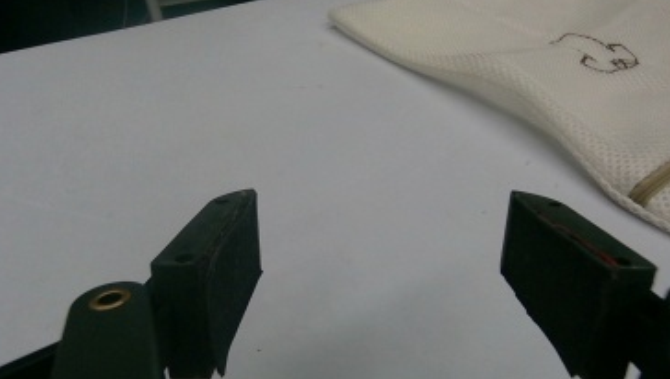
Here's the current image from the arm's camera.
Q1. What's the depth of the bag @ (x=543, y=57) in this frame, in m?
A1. Close to 0.315 m.

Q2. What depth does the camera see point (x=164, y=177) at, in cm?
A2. It's about 23.4 cm away.

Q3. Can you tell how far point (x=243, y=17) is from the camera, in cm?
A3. Close to 38.8 cm.

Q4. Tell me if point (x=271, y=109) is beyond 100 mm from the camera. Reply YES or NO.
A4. YES.

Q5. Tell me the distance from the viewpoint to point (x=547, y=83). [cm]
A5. It's roughly 28.7 cm from the lens.

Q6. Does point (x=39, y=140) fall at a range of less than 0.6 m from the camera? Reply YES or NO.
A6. YES.

